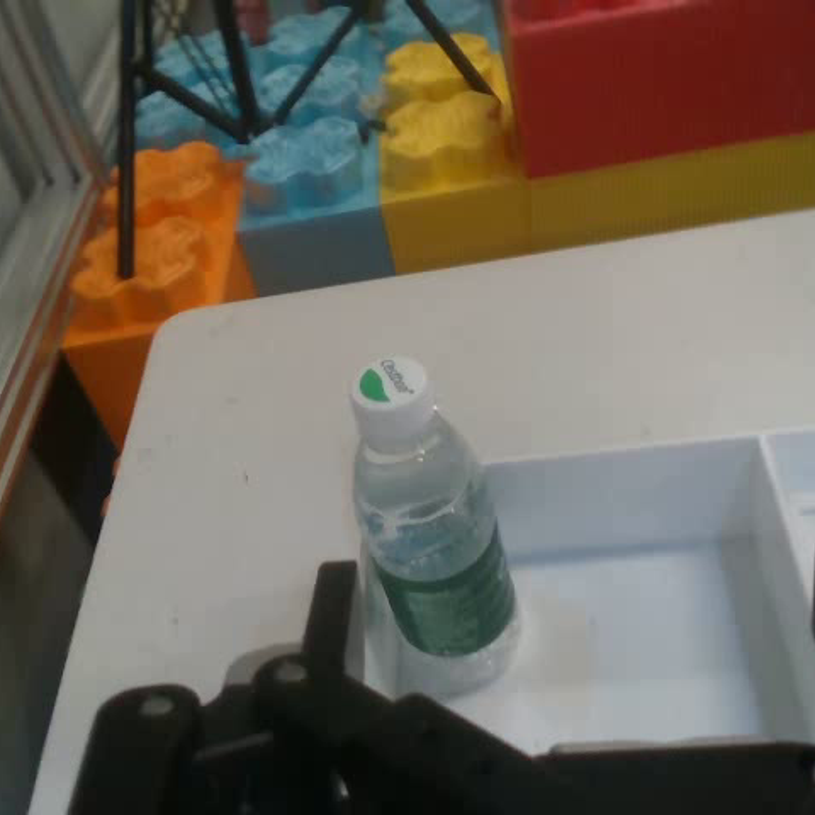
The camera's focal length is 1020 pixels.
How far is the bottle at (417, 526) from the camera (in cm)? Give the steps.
Actual span ≈ 5.8 cm
Endpoints: (364, 540), (492, 508)
Apparent span = √((492 - 364)² + (540 - 508)²) = 132 px
Depth = focal length × actual span / apparent span = 1020 × 5.8 / 132 = 44.8 cm
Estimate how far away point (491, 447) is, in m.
0.636
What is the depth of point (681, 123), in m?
0.987
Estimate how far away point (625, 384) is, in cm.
65.5
